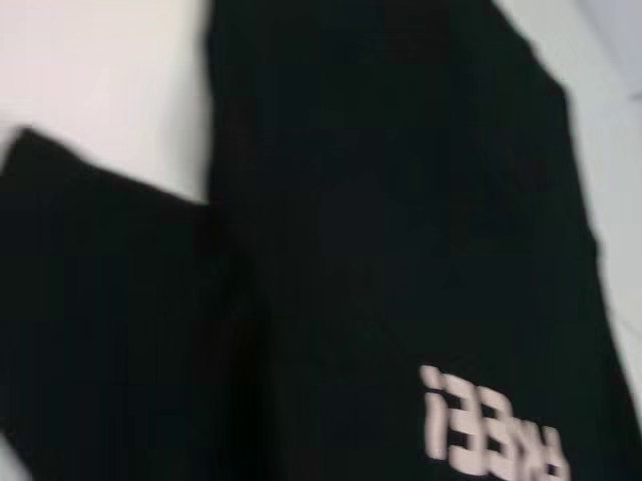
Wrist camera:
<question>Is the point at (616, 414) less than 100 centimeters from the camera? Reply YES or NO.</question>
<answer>YES</answer>
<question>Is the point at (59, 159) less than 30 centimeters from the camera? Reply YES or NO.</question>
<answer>YES</answer>
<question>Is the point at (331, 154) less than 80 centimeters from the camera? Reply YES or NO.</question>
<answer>YES</answer>
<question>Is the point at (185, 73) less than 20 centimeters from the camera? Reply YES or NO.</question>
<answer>NO</answer>
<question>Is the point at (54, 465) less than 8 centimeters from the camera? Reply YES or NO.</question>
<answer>NO</answer>
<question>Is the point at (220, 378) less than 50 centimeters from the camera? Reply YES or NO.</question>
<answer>YES</answer>
